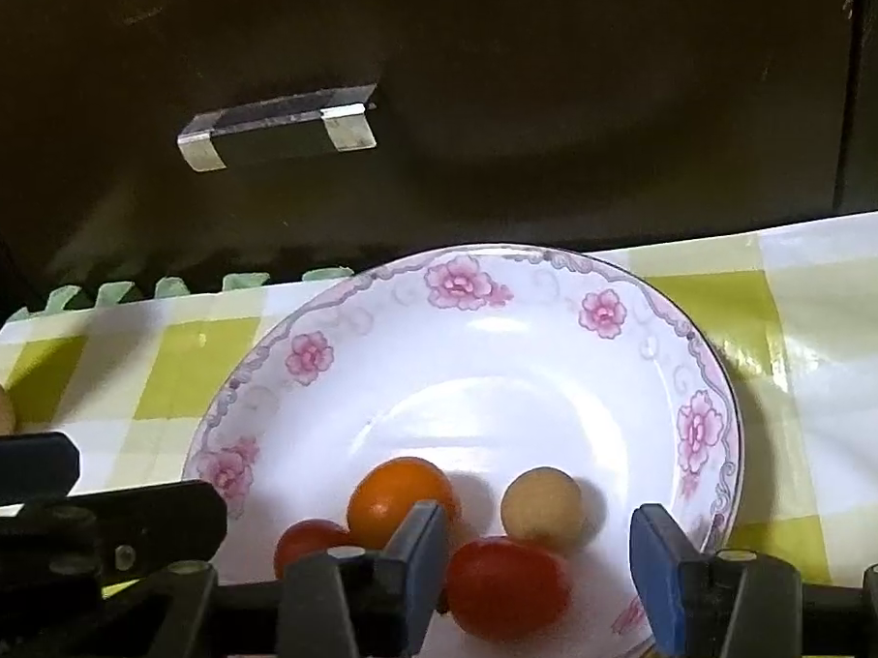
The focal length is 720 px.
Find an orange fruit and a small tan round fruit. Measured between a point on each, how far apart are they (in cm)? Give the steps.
Orange fruit: at (386, 494), depth ≈ 20.8 cm
Small tan round fruit: at (542, 503), depth ≈ 20.6 cm
Offset across the image ≈ 4.6 cm
Depth offset = 20.8 − 20.6 = 0.2 cm
Distance = √(offset across the image² + depth offset²) = √(4.6² + 0.2²) = 4.6 cm
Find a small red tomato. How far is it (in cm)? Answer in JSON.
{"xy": [505, 591], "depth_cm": 18.6}
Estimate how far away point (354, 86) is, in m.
0.265
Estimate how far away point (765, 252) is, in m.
0.287
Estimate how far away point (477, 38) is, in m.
0.247
